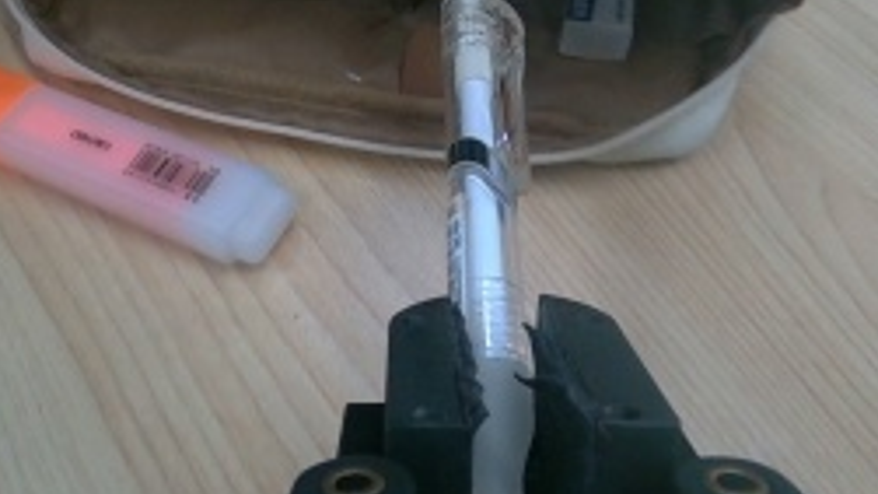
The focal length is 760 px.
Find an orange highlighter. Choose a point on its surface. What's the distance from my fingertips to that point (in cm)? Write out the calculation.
Where the fingertips would meet: at (489, 362), depth ≈ 11.2 cm
Orange highlighter: at (92, 152), depth ≈ 19.1 cm
Ahead = object depth − fingertip depth = 19.1 − 11.2 = 7.9 cm
Right of the fingertips ≈ -9.4 cm
Down from the fingertips ≈ -4.8 cm
Distance = √(ahead² + right² + down²) = √(7.9² + (-9.4)² + (-4.8)²) = 13.2 cm
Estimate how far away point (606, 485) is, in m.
0.072
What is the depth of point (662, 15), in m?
0.209
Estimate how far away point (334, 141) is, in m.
0.200
